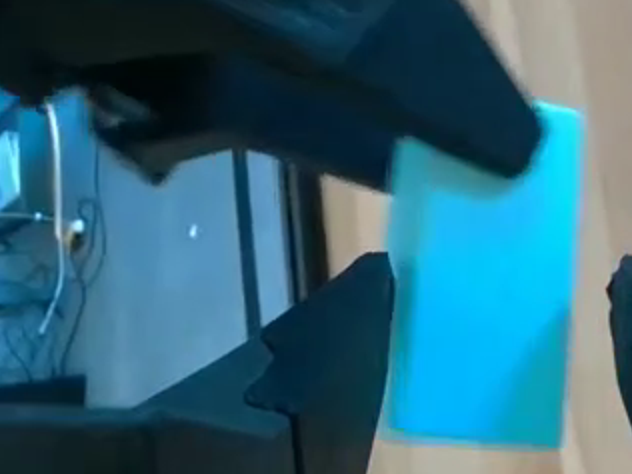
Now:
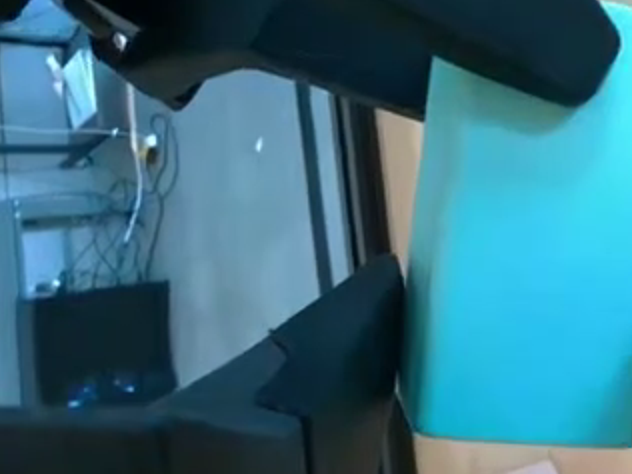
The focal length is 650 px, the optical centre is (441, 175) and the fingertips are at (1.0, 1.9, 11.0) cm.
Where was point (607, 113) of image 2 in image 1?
[539, 182]
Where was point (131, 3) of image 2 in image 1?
[145, 97]
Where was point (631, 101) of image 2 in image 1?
[558, 173]
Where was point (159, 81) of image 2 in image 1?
[155, 154]
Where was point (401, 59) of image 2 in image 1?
[368, 141]
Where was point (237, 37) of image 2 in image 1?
[233, 121]
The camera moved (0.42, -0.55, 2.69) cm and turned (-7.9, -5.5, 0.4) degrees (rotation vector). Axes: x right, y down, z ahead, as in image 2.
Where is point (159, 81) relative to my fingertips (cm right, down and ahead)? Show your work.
Same point in image 1: (155, 154)
Lens distortion: small
Corrected for the turn = (155, 154) rotated by (7.9, 5.5, -0.4) degrees = (223, 67)
Shift in x = 223 - 159 = 64 px
Pixels from centre = 223 - 441 = -218 px
Depth = (focal length × move right - pixels from centre × move ahead) / shift = (650 × 0.42 - (-218) × 2.69) / 64 = (273 - (-586.42)) / 64 = 859.42 / 64 = 13.4 cm
Right of the camera = (x - centre x) × depth / focal length = (159 - 441) × 13.4 / 650 = -5.8 cm
Down from the camera = (y - centre y) × depth / focal length = (81 - 175) × 13.4 / 650 = -1.9 cm
From the fingertips = (right, down, depth) - fingertips = (-5.8, -1.9, 13.4) - (1.0, 1.9, 11.0) = (-6.8, -3.8, 2.4) cm
Between the fingers? no
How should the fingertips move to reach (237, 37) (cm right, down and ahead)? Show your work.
Same point in image 1: (233, 121)
Lens distortion: small
Corrected for the turn = (233, 121) rotated by (7.9, 5.5, -0.4) degrees = (296, 33)
Shift in x = 296 - 237 = 59 px
Pixels from centre = 296 - 441 = -145 px
Depth = (focal length × move right - pixels from centre × move ahead) / shift = (650 × 0.42 - (-145) × 2.69) / 59 = (273 - (-390.05)) / 59 = 663.05 / 59 = 11.2 cm
Right of the camera = (x - centre x) × depth / focal length = (237 - 441) × 11.2 / 650 = -3.5 cm
Down from the camera = (y - centre y) × depth / focal length = (37 - 175) × 11.2 / 650 = -2.4 cm
From the fingertips = (right, down, depth) - fingertips = (-3.5, -2.4, 11.2) - (1.0, 1.9, 11.0) = (-4.5, -4.3, 0.2) cm
Between the fingers? no
